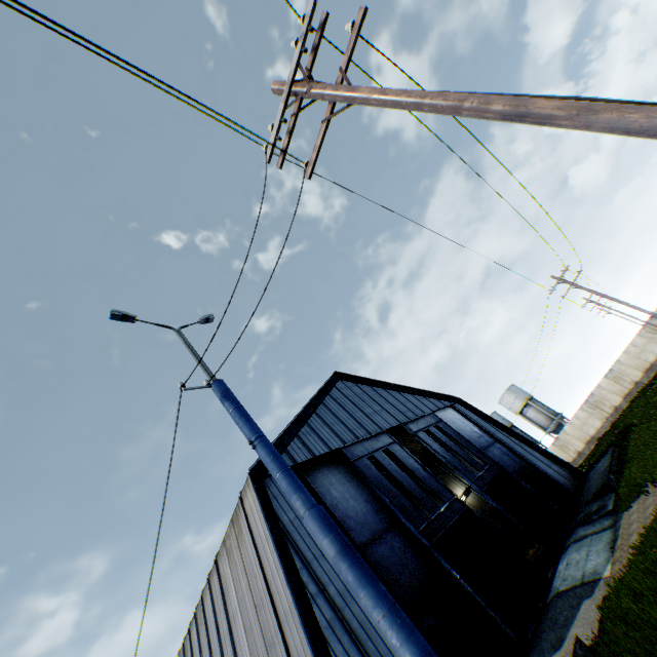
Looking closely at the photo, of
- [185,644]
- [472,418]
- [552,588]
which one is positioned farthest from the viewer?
[472,418]

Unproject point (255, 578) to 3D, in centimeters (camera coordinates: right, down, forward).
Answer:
(-286, 973, 1279)

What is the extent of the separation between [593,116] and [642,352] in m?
49.9

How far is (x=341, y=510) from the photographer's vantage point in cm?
1537

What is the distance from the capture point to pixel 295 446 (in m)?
17.4

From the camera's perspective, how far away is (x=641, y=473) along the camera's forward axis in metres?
15.5

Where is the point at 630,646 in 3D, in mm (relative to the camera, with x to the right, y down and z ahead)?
(7114, 7477, 7730)

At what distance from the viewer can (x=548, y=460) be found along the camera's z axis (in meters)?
27.2

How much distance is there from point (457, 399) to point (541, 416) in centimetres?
2925

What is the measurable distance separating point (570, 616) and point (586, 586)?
1887mm

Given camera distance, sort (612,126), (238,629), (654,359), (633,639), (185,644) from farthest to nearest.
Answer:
(654,359) → (185,644) → (238,629) → (633,639) → (612,126)

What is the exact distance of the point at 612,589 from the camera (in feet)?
35.5

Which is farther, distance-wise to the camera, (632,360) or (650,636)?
(632,360)

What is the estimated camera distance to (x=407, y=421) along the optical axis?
23703 millimetres

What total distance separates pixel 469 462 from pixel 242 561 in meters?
15.4

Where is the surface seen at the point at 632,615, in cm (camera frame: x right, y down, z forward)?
(799, 753, 862)

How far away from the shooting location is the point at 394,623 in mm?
3119

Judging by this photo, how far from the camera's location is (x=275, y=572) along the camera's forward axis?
38.2 ft

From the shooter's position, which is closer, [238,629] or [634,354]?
[238,629]

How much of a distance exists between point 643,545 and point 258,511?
13.5m

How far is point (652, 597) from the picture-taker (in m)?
8.04

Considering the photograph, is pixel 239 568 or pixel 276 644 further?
pixel 239 568

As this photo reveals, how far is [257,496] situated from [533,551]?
78.4 feet
